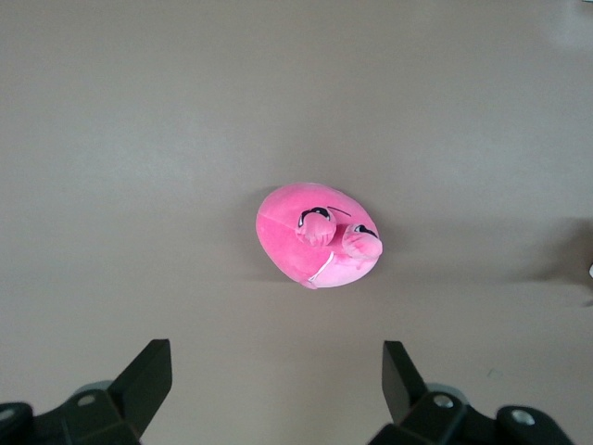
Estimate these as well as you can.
From the gripper's perspective, how far above or below its aim is the pink toy?
Options: 27 mm up | 27 mm down
Answer:
27 mm up
I need the approach-axis distance from the fingertips to the pink toy.
Options: 80 mm | 145 mm | 263 mm | 45 mm
Answer:
263 mm
